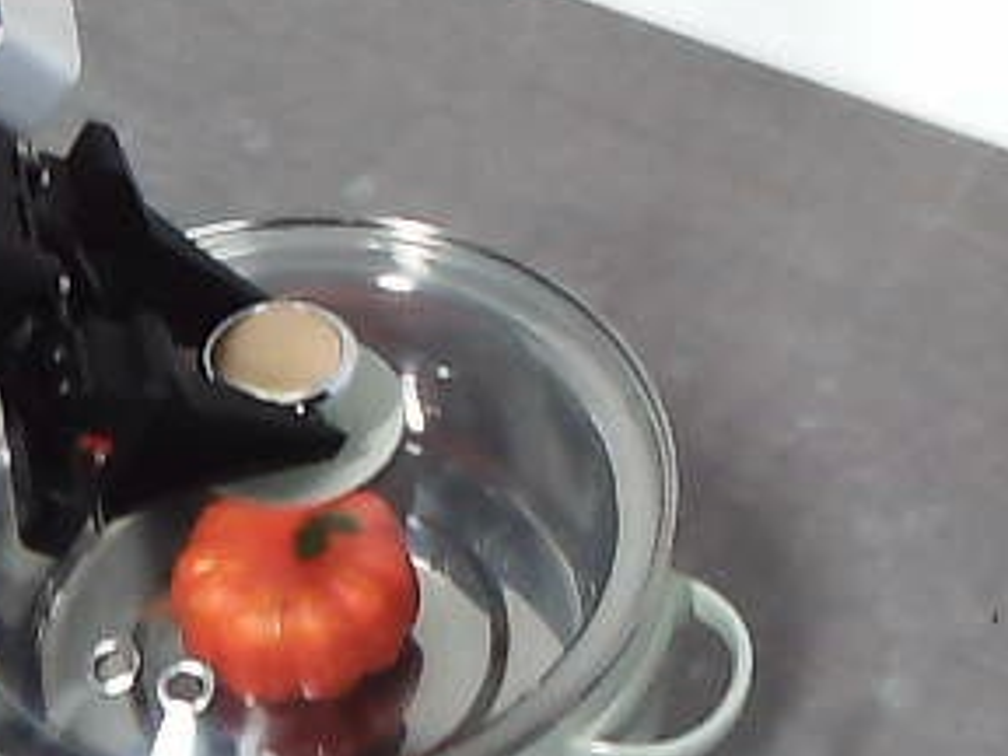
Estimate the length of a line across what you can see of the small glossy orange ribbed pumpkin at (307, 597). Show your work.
Actual span ≈ 7.9 cm
Edge pixels: (172, 604), (417, 592)
Apparent span = √((417 − 172)² + (604 − 592)²) = 245 px
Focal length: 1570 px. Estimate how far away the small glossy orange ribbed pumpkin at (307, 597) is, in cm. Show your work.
Distance = focal length × actual span / apparent span = 1570 × 7.9 / 245 = 50.6 cm
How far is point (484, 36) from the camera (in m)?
0.86
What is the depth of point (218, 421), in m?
0.42
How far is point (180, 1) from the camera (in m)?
0.87
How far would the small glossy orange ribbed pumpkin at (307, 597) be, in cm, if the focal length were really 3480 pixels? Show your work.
Distance = focal length × actual span / apparent span = 3480 × 7.9 / 245 = 112.2 cm
